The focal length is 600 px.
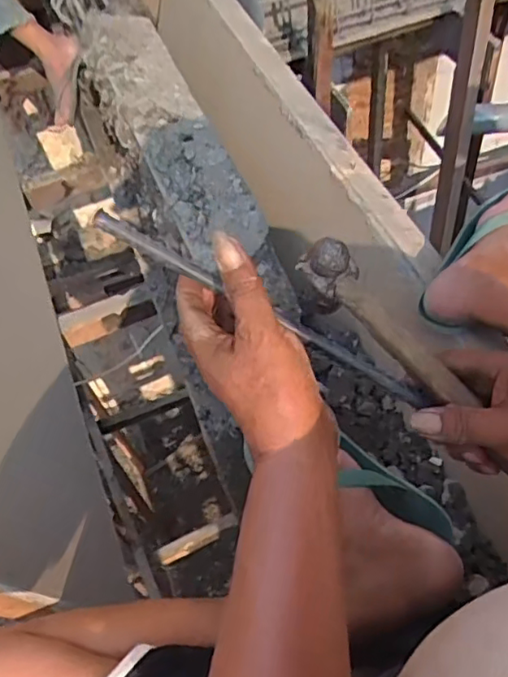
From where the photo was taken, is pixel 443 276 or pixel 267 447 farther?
pixel 443 276

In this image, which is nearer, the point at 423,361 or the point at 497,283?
the point at 423,361

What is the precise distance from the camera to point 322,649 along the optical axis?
0.954ft

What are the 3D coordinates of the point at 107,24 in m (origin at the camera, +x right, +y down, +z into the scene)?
(-0.263, -0.564, 1.151)

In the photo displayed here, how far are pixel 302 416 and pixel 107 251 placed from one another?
7.774 ft

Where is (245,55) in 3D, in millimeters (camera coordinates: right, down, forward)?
(-13, -495, 1107)

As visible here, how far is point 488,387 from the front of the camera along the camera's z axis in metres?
0.42

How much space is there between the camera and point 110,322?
1.36 meters

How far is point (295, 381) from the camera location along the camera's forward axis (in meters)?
0.34

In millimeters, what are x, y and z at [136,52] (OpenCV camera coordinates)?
(-214, -520, 1157)

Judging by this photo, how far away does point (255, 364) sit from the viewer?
13.63 inches

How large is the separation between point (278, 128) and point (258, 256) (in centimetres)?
29.0

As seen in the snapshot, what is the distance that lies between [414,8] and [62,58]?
3.750ft

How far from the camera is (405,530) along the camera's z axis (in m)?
0.59

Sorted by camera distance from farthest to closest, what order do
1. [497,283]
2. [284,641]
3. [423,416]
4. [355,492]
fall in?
[497,283]
[355,492]
[423,416]
[284,641]

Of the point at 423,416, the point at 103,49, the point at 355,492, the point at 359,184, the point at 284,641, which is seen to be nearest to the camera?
the point at 284,641

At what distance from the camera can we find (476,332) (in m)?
0.75

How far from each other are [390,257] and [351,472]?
397 mm

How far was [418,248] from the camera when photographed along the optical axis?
0.91 m

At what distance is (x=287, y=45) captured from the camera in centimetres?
166.2

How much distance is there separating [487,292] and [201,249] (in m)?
0.42

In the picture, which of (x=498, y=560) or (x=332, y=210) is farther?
(x=332, y=210)

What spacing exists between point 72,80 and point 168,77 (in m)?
0.47
